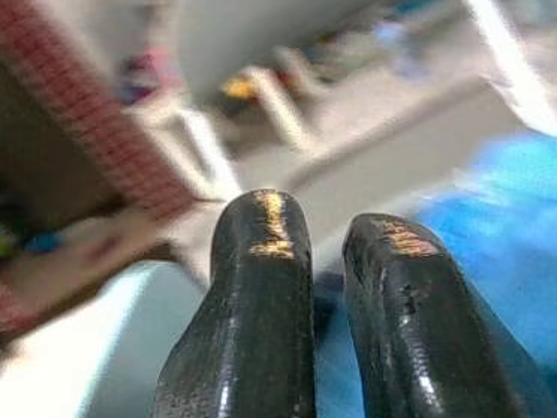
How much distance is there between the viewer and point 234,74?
85.9 cm

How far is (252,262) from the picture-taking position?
2.86 inches

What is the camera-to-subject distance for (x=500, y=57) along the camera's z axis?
2.483 ft

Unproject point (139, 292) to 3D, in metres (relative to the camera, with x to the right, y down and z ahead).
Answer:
(-0.096, 0.058, 0.424)

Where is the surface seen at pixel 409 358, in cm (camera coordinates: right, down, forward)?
(1.4, 1.5, 6.3)

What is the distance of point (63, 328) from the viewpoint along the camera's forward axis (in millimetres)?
947

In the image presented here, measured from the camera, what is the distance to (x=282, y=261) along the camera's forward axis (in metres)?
0.074

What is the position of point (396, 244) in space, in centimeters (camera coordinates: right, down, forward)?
(1.5, 0.5, 7.9)

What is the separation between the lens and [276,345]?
0.203ft

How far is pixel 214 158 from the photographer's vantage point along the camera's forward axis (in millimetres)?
871

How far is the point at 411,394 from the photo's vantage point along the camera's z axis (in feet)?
0.199

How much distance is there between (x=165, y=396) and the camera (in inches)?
2.49

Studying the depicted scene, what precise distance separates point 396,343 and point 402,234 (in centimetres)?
2.1
